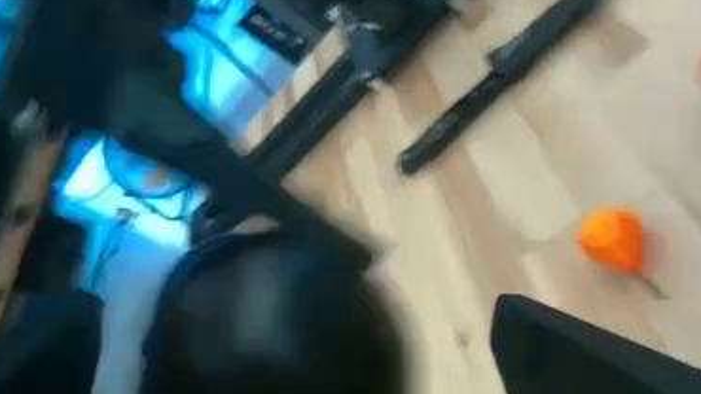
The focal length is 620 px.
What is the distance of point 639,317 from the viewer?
1.096 feet

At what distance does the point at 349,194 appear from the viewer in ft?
1.954

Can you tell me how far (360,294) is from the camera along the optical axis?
12.4 cm

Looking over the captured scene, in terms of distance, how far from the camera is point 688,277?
326 mm

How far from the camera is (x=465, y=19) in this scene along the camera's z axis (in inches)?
23.13

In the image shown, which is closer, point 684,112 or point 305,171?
point 684,112

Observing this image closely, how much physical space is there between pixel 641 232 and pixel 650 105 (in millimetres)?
89

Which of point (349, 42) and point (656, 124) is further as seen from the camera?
point (349, 42)

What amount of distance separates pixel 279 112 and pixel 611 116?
0.473 m

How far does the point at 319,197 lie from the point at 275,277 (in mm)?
516

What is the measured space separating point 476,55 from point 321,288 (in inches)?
18.15

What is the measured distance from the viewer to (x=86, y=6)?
0.131 m

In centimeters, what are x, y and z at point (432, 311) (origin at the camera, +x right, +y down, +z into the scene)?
(5.6, 8.1, 44.2)

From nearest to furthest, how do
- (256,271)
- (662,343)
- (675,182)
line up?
(256,271), (662,343), (675,182)

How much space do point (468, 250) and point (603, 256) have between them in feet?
0.368

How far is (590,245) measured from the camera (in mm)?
348

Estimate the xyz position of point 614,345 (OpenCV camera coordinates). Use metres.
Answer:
(0.036, 0.021, 0.090)

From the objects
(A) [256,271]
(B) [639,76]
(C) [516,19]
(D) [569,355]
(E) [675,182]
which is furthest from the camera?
(C) [516,19]

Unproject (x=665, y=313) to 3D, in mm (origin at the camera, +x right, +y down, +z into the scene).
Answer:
(152, 58, 326)

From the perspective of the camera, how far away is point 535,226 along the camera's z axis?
1.349ft

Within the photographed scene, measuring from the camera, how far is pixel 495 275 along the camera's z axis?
0.417 metres

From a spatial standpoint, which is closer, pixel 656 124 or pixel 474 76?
pixel 656 124

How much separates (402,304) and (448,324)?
51mm
